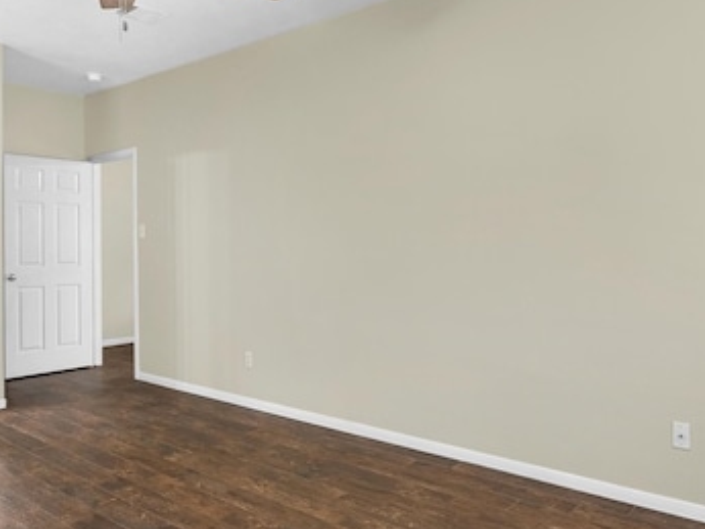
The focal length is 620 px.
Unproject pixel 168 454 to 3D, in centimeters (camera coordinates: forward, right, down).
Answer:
(370, -110, 113)

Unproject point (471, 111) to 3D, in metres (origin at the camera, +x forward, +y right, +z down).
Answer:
(3.52, 0.68, -0.88)

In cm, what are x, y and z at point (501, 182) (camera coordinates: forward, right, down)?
(342, 82, -46)

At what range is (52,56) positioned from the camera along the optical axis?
4860 mm

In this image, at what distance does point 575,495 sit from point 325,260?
206 centimetres

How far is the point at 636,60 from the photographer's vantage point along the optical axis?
117 inches

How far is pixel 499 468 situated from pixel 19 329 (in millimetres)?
4477

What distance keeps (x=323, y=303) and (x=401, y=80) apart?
156 cm

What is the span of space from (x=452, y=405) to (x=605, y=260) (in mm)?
1219

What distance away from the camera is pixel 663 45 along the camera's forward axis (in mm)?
2897

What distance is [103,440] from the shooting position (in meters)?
3.94

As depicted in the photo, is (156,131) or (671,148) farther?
(156,131)

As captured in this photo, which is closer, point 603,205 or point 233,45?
point 603,205

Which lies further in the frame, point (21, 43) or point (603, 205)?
point (21, 43)

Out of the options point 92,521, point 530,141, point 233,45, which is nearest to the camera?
point 92,521

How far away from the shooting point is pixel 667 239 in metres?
2.92

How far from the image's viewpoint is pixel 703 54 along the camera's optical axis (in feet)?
9.17

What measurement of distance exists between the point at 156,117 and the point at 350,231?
2454 mm

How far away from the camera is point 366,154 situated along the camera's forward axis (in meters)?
4.00

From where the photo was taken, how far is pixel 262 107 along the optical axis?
181 inches

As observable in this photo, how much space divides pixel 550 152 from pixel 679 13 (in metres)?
0.84

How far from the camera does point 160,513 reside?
2895mm

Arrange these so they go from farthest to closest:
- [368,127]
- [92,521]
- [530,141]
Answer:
[368,127] > [530,141] > [92,521]
